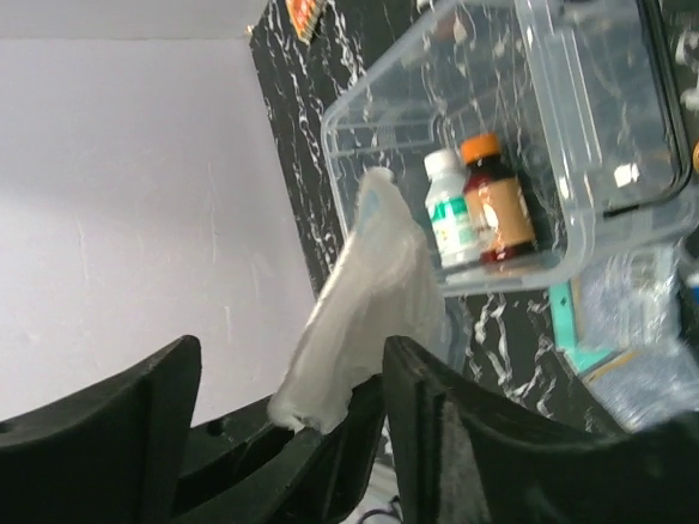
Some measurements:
Question: Pulling the orange cap located at x=480, y=147 to centre it in the picture: is the trailing edge its left or right side?
Answer: right

Question: Would tapping the orange cap located at x=480, y=147 from the left move it closer to the middle of the image?
Answer: no

